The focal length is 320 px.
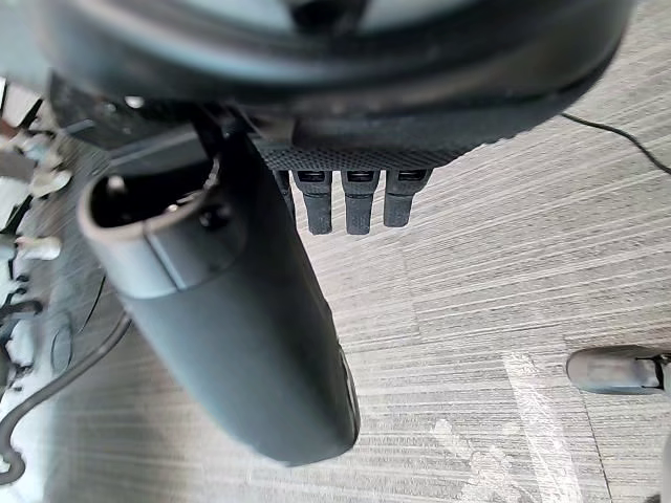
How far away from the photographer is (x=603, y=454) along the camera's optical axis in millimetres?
475

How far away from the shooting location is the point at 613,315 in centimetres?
48.5

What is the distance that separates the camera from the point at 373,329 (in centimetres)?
71.2

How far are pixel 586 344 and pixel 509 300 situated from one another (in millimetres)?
128

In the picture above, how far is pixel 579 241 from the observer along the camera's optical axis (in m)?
0.517

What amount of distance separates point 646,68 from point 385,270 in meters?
0.558

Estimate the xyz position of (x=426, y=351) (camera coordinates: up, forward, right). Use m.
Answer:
(-0.197, 0.641, 0.177)

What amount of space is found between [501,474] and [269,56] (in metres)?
0.715

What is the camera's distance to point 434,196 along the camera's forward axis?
661 mm

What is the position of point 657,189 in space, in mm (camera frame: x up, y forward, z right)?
(99, 467, 482)

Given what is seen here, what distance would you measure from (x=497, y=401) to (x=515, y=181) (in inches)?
15.76

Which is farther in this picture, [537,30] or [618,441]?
[618,441]

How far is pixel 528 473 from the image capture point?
1.727 feet

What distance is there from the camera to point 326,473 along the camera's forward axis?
73.5 cm

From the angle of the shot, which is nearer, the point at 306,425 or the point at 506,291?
the point at 306,425

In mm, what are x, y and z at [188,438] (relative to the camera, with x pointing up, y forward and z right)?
(-600, 1030, -491)

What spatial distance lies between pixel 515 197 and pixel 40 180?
83.64 inches

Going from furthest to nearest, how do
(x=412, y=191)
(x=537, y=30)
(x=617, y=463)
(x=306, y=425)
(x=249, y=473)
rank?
1. (x=249, y=473)
2. (x=617, y=463)
3. (x=412, y=191)
4. (x=306, y=425)
5. (x=537, y=30)

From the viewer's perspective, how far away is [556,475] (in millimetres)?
505

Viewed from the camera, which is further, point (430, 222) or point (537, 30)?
point (430, 222)

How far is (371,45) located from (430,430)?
713mm

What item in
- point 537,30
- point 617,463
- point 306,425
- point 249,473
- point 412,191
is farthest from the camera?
point 249,473

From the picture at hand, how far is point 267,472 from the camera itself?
2.718 ft
